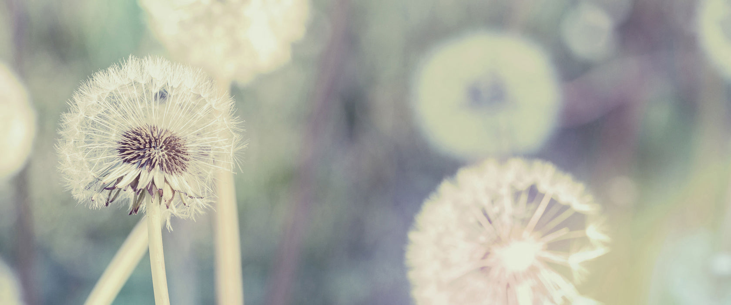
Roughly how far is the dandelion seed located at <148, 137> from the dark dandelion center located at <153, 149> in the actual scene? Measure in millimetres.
Somewhere around 4 millimetres.
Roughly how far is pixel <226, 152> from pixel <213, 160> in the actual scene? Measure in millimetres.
Somewhere around 5 millimetres.
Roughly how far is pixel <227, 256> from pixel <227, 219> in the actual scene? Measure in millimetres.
Somewhere around 15 millimetres.
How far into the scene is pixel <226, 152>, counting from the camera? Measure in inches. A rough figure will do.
That's 4 inches.
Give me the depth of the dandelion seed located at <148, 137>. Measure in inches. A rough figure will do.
Maybe 4 inches.
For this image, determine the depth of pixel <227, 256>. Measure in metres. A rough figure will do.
Somewhere near 0.15 metres.
